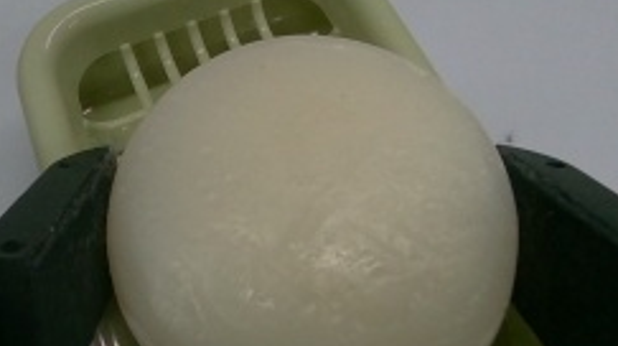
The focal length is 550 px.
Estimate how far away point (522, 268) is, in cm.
8.7
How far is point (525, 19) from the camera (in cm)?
16.3
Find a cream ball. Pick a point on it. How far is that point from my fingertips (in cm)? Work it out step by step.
Where the fingertips would meet: at (291, 187), depth: about 11.4 cm
Cream ball: at (314, 217), depth: about 7.3 cm
Forward = object depth - fingertip depth = 7.3 - 11.4 = -4.1 cm
Right of the fingertips: about 0.0 cm
Down from the fingertips: about 0.1 cm
Distance = sqrt(forward^2 + right^2 + down^2) = sqrt((-4.1)^2 + 0.0^2 + 0.1^2) = 4.1 cm
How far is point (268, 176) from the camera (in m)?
0.08
